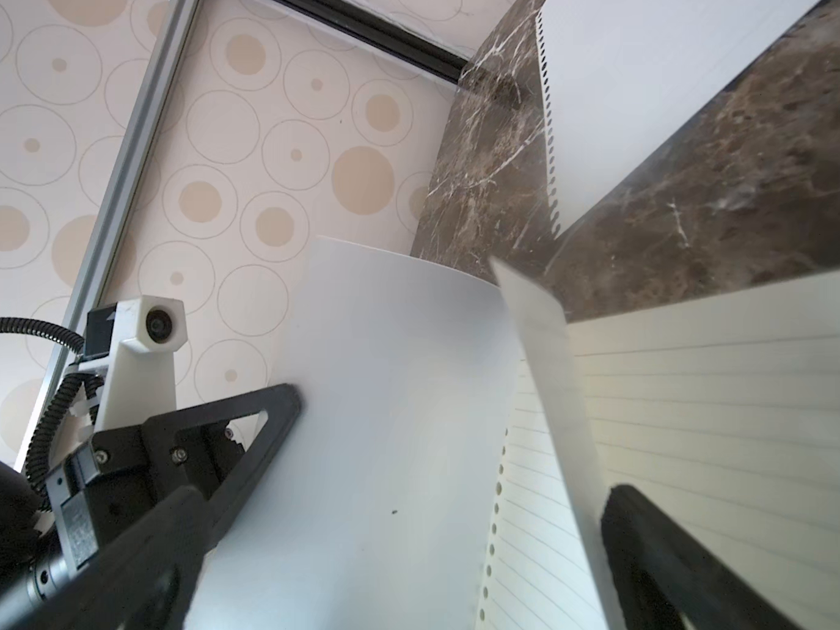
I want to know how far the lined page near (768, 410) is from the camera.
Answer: 12.1 cm
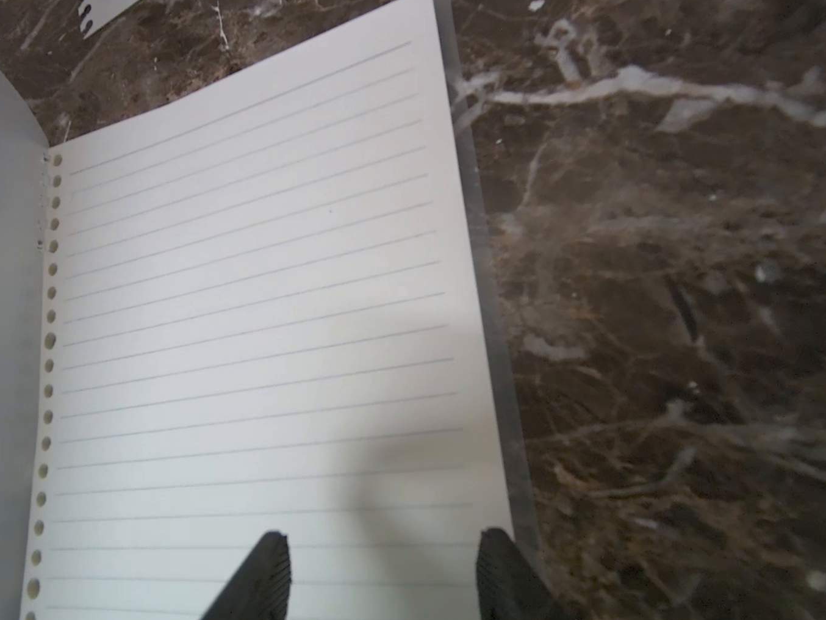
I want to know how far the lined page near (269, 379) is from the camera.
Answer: 13.4 cm
